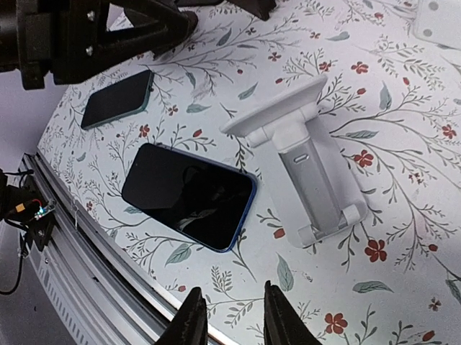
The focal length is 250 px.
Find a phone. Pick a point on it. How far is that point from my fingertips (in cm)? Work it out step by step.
Where the fingertips would meet: at (234, 296), depth: about 9.3 cm
Phone: at (200, 197), depth: about 21.9 cm
Forward = object depth - fingertip depth = 21.9 - 9.3 = 12.6 cm
Right of the fingertips: about -2.9 cm
Down from the fingertips: about -2.9 cm
Straight-line distance = sqrt(forward^2 + right^2 + down^2) = sqrt(12.6^2 + (-2.9)^2 + (-2.9)^2) = 13.3 cm
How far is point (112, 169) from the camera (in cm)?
29.3
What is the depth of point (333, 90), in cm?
20.8
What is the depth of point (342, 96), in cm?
20.2
